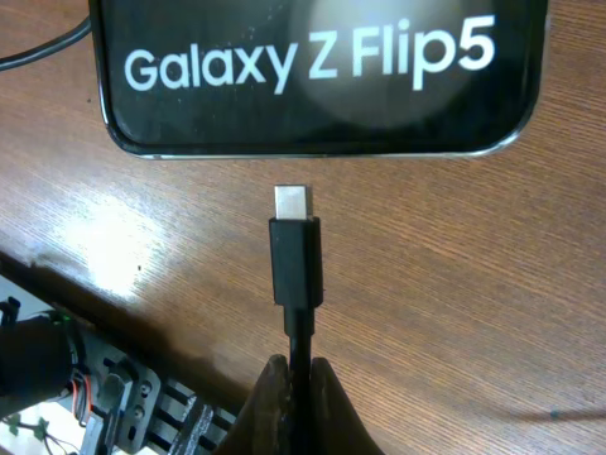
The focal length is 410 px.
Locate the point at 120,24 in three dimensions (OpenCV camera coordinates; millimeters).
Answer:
(-30, -34, 67)

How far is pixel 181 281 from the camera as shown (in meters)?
0.316

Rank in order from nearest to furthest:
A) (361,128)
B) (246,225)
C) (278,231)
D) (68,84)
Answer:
(361,128) < (278,231) < (246,225) < (68,84)

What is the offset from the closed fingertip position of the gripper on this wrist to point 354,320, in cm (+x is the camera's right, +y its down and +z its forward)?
(3.4, 2.6, 17.5)

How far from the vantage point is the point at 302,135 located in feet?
0.209

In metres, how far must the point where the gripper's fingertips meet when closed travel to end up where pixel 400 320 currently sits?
0.178

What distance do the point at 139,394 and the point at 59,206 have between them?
0.181m

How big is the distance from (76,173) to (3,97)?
0.120m

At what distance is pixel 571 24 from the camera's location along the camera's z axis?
0.228 metres

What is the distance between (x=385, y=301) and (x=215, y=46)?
0.731 ft

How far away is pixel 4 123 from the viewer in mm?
383

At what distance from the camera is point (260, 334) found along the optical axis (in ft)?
0.959

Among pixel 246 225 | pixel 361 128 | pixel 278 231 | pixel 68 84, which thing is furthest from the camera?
pixel 68 84

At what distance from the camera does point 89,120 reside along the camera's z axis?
1.140ft

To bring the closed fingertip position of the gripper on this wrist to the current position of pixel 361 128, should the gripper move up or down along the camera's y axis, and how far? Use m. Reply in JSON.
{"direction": "up", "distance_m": 0.049}

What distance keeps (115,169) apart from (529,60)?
13.39 inches

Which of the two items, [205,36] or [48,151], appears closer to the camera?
[205,36]

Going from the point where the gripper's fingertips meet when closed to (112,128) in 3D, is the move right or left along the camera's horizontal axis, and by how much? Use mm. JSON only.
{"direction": "left", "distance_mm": 34}

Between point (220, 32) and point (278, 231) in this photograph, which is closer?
point (220, 32)

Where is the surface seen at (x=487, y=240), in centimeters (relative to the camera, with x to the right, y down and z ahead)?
(11.0, 0.8, 24.2)

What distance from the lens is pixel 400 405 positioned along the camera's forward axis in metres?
0.259

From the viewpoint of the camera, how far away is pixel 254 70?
63mm

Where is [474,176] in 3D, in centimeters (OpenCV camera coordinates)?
(10.3, -3.1, 24.5)

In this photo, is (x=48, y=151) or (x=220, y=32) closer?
(x=220, y=32)

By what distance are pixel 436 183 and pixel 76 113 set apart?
30.4 cm

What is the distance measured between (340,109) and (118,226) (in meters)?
0.317

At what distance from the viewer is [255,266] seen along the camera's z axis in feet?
0.965
